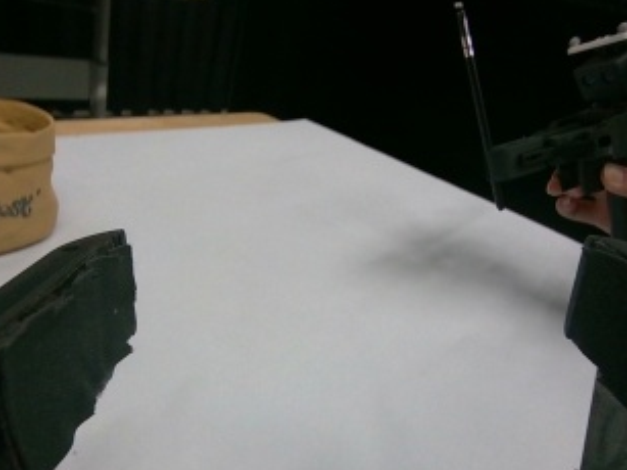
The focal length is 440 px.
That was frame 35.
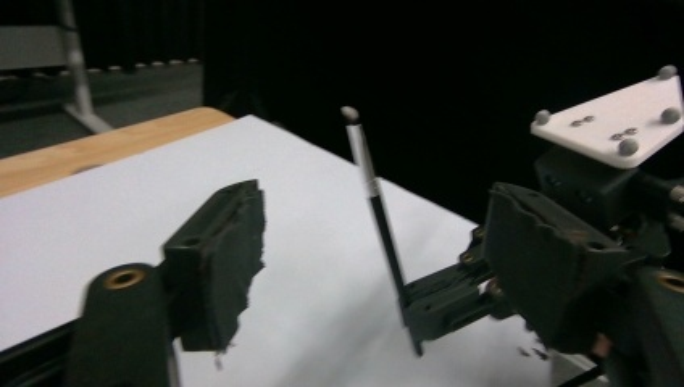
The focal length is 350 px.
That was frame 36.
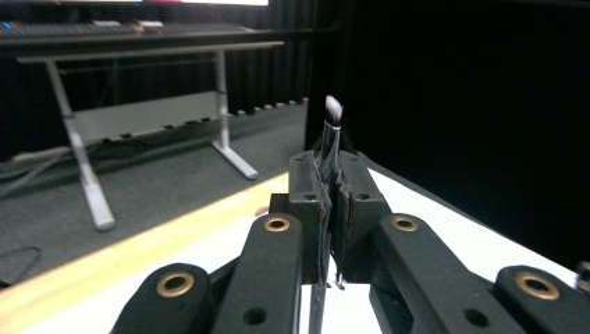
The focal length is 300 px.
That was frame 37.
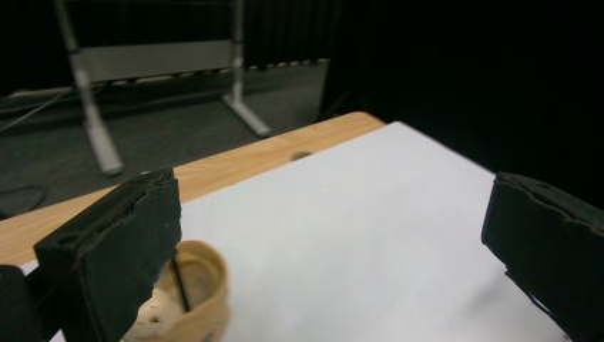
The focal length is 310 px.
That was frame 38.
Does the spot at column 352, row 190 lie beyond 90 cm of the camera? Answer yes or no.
No
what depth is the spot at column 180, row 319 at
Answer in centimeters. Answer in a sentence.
I'd say 20.2 cm.
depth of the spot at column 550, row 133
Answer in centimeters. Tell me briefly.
Depth: 92.4 cm.
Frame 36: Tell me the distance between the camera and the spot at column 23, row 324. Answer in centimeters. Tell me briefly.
About 24.2 cm.
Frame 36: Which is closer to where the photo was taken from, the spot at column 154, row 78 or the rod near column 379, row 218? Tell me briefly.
Looks like the rod near column 379, row 218.
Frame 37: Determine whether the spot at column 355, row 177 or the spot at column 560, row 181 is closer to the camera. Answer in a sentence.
The spot at column 355, row 177 is closer.
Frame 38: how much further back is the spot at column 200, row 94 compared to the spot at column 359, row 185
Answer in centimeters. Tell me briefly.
Roughly 148.7 cm farther from the camera.
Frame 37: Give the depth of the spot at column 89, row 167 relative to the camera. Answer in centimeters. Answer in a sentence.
It's roughly 144.4 cm from the lens.
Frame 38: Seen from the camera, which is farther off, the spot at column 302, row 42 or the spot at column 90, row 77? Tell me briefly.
Farther: the spot at column 302, row 42
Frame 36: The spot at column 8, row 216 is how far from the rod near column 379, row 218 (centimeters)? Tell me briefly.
Around 35.6 cm, point to point.
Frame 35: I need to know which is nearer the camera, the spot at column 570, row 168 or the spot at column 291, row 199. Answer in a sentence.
The spot at column 570, row 168 is nearer.
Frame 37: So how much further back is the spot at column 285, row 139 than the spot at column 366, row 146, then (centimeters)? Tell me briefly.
Close to 65.5 cm.
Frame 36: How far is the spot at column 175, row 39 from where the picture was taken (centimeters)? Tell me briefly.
Roughly 219.8 cm from the viewpoint.
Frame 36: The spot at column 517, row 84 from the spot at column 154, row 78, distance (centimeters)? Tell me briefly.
approx 200.0 cm
